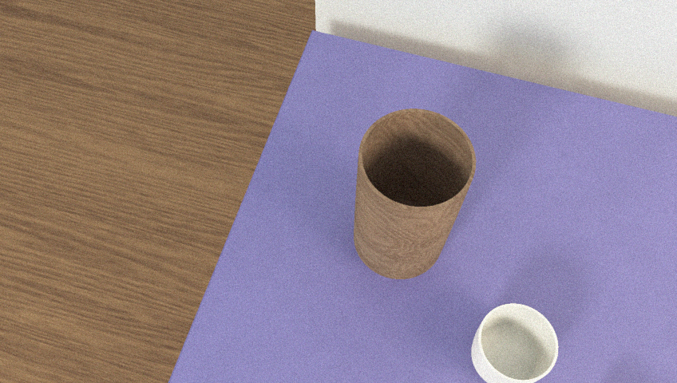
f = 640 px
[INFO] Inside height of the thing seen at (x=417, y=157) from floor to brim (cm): 16.9
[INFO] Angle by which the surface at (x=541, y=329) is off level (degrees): 87
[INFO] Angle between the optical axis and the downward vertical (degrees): 27
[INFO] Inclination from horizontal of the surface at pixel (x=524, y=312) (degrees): 88
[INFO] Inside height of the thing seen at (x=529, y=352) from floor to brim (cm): 5.1
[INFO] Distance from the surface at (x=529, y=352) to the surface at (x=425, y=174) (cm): 20.6
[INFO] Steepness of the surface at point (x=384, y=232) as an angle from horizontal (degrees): 90
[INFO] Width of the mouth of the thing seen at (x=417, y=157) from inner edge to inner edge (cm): 9.4
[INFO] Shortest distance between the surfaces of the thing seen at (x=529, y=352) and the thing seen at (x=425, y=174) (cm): 7.7
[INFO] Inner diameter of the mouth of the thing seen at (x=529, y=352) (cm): 6.9
